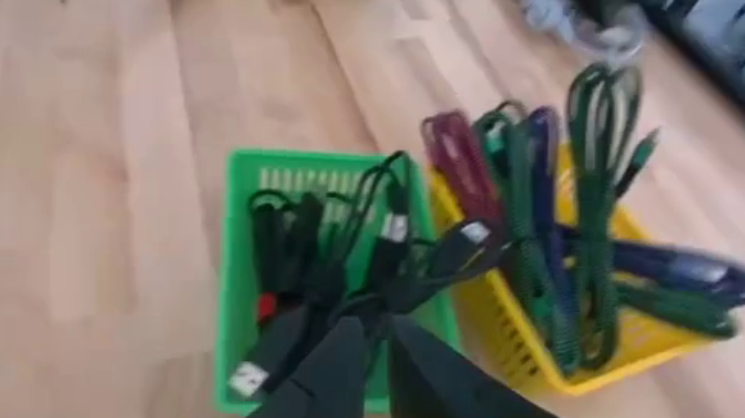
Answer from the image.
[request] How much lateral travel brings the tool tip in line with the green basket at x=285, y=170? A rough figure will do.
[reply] 4cm to the left, more or less.
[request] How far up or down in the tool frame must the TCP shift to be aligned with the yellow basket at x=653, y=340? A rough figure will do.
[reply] Shift 8cm down.
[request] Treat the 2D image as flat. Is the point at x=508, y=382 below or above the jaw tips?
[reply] In the 2D image, the point at x=508, y=382 is below the jaw tips.
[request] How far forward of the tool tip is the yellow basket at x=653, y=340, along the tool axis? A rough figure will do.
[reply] Roughly 14cm.
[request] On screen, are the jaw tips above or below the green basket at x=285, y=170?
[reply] In the frame, the jaw tips are below the green basket at x=285, y=170.
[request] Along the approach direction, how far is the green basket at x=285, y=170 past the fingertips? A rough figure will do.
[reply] 19cm forward.
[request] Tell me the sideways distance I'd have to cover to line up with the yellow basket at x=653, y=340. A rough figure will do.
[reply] Just about 16cm to the right.
